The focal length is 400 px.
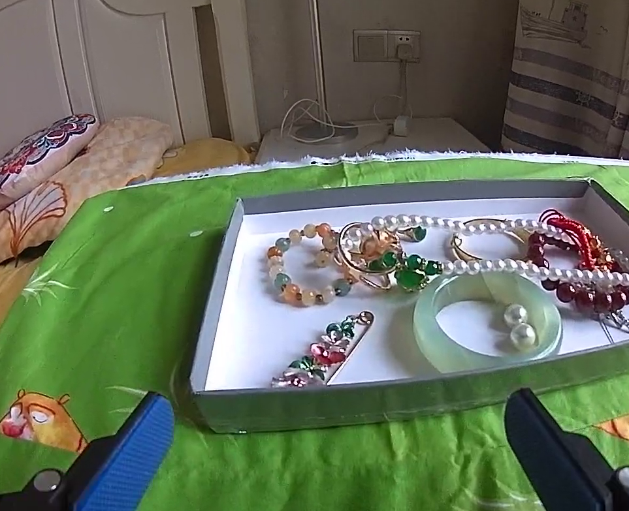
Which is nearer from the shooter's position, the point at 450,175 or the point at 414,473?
the point at 414,473

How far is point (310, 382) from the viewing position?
0.169 m

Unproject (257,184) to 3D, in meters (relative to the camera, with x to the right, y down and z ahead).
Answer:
(-0.054, -0.068, 0.375)

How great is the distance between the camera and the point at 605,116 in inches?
23.67

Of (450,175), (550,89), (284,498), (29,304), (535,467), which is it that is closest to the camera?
(535,467)

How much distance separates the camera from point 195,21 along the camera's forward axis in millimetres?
840

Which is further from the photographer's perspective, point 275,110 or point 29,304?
point 275,110

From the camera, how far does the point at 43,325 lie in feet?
0.758

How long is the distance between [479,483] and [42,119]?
1273 mm

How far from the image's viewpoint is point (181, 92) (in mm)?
937

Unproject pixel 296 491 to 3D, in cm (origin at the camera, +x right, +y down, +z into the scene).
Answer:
(-0.8, 9.3, 14.0)

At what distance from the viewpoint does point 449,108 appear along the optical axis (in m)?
1.009

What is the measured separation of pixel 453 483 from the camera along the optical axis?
0.134 m

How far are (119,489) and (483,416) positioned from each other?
0.148 meters

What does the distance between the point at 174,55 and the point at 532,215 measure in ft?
3.032

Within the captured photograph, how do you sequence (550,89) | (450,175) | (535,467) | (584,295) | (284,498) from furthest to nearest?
(550,89) > (450,175) > (584,295) > (284,498) > (535,467)

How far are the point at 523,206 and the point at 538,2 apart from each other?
640 millimetres

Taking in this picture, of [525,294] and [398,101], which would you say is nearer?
[525,294]

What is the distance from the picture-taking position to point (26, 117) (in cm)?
91.6

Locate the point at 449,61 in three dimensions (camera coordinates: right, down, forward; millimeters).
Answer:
(346, -521, 938)

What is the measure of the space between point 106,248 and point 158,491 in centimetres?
22.8

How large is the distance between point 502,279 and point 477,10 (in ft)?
3.212

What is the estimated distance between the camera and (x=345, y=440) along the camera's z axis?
0.518 feet
